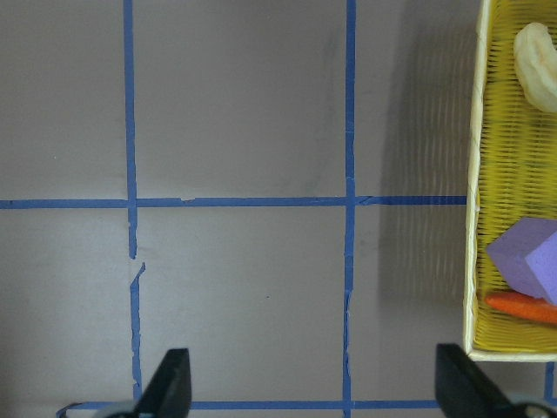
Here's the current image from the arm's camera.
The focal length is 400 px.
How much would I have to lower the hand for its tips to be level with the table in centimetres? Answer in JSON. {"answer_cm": 29.0}
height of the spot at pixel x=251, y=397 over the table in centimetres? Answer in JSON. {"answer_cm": 0.0}
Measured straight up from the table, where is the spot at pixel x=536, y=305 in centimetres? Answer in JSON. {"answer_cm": 3.9}
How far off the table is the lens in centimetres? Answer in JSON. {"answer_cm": 44.5}
